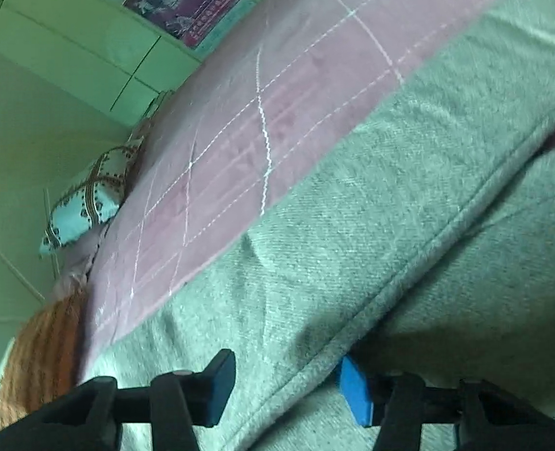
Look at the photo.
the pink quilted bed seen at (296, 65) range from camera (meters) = 0.391
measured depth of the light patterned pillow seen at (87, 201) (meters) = 0.937
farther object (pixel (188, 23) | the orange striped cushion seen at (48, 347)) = pixel (188, 23)
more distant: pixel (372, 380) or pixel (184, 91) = pixel (184, 91)
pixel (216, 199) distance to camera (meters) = 0.377
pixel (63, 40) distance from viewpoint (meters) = 1.535
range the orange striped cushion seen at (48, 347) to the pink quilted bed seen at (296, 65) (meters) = 0.686
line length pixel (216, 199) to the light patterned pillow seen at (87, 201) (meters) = 0.736
